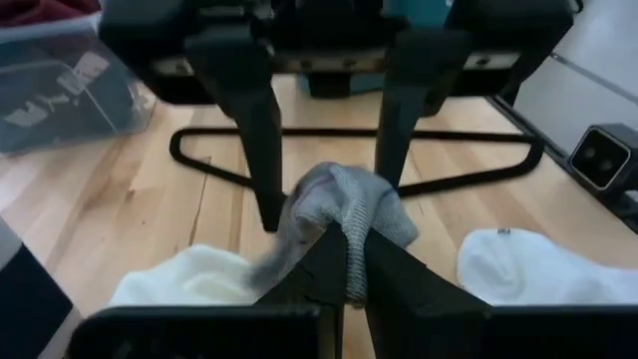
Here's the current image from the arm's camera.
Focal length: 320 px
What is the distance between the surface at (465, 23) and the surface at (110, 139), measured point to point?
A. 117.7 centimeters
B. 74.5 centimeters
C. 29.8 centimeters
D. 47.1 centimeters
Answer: D
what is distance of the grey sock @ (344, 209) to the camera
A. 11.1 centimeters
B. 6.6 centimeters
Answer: A
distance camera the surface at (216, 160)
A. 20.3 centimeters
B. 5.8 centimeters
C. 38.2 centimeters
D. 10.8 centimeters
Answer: C
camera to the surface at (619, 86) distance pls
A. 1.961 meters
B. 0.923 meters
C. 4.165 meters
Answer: A
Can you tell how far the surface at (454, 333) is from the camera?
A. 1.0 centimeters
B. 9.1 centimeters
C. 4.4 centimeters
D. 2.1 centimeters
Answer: C
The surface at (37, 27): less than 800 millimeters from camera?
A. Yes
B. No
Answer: A
